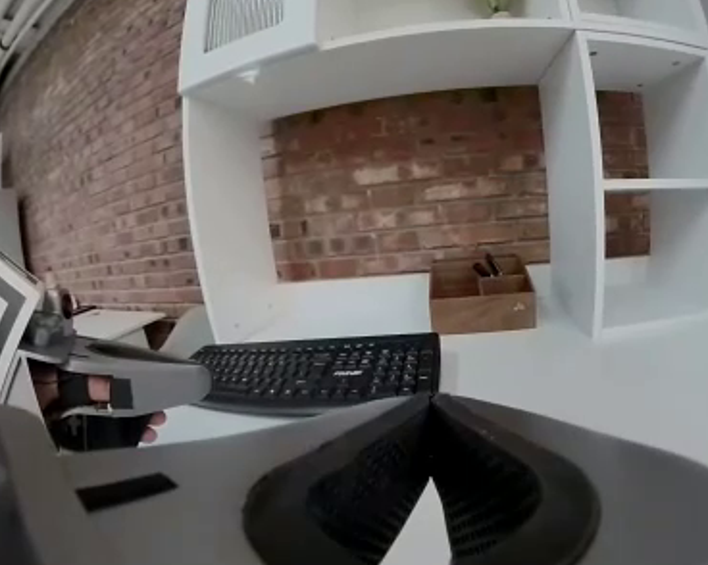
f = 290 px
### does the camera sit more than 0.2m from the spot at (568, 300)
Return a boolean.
true

